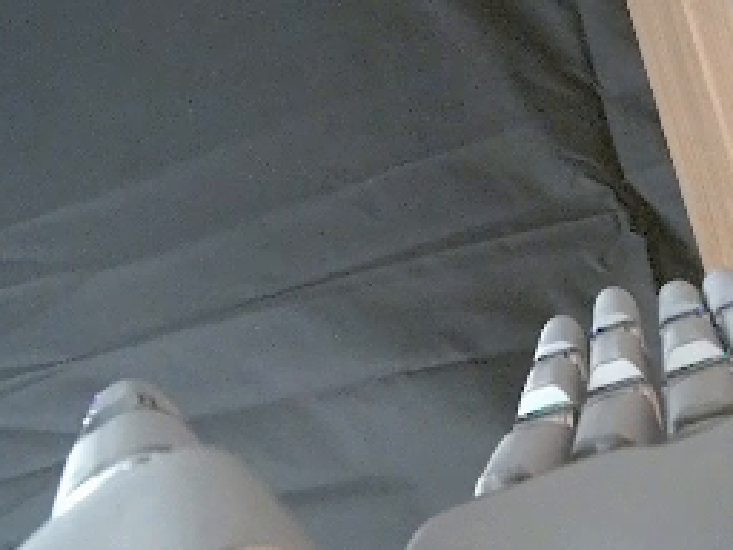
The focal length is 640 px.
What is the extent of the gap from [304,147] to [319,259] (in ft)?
0.369

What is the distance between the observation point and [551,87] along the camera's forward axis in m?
0.615

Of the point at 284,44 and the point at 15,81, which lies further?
the point at 15,81

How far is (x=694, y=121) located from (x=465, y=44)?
272mm

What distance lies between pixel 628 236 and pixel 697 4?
21.7cm

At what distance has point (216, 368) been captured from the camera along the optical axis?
27.01 inches

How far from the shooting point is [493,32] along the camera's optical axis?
0.646 m

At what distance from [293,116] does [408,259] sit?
0.196 metres

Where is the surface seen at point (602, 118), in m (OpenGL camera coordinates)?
(0.231, 0.140, -0.590)

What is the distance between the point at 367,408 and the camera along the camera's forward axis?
2.027ft

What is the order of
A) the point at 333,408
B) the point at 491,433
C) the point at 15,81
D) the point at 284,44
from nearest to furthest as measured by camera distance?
1. the point at 491,433
2. the point at 333,408
3. the point at 284,44
4. the point at 15,81

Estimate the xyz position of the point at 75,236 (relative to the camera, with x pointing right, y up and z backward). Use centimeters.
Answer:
(-30.4, 3.7, -77.7)

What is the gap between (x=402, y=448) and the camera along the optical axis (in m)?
0.597

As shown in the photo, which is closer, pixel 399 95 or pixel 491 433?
pixel 491 433

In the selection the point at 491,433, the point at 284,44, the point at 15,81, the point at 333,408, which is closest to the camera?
the point at 491,433

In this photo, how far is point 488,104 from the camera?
633 mm

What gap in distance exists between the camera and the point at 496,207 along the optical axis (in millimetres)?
610

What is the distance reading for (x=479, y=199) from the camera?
617 millimetres

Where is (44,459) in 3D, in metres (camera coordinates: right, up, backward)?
(-0.322, -0.178, -0.738)

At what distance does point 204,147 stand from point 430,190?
25.8 cm

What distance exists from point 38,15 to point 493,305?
637 mm

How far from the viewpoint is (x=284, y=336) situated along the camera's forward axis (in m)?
0.664

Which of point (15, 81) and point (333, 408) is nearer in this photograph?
point (333, 408)
